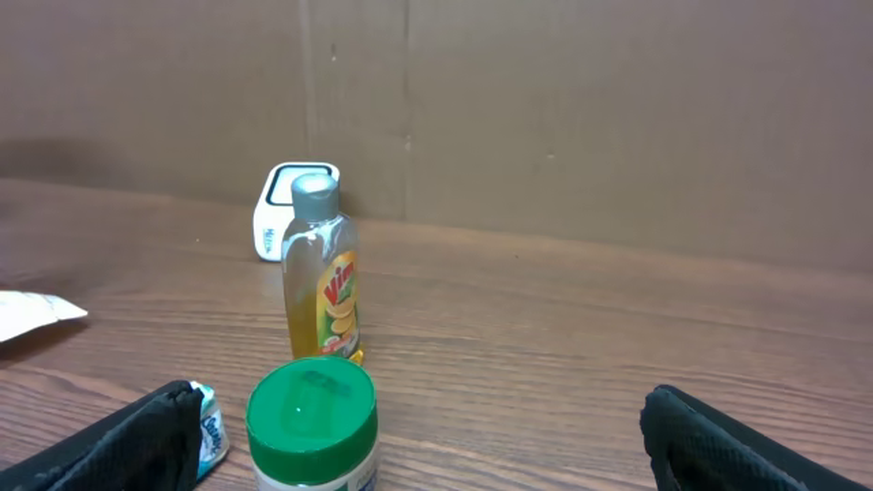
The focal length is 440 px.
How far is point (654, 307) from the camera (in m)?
0.471
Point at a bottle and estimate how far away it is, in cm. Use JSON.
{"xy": [319, 240], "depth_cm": 29.9}
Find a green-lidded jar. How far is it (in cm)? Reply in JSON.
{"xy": [310, 413], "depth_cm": 21.8}
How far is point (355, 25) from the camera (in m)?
0.567
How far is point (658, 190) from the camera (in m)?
0.571
